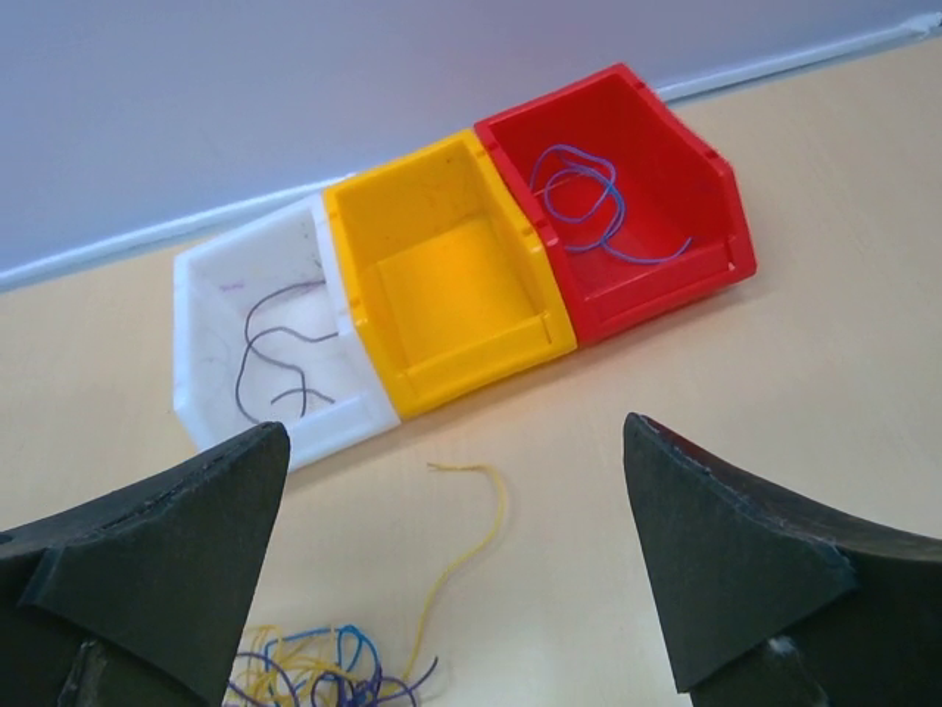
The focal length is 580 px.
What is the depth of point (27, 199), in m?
0.56
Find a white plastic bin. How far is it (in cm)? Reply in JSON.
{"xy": [283, 249], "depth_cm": 44.7}
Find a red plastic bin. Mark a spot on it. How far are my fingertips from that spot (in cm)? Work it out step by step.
Where the fingertips would meet: pixel (453, 432), depth ~ 14.9 cm
Red plastic bin: pixel (679, 190), depth ~ 39.4 cm
Ahead = object depth - fingertip depth = 39.4 - 14.9 = 24.5 cm
Right of the fingertips ~ 14.5 cm
Down from the fingertips ~ -13.3 cm
Total distance = sqrt(ahead**2 + right**2 + down**2) = sqrt(24.5**2 + 14.5**2 + (-13.3)**2) = 31.4 cm
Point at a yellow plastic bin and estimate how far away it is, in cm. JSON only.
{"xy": [452, 293], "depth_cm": 44.2}
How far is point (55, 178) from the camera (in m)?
0.54
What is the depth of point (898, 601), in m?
0.05
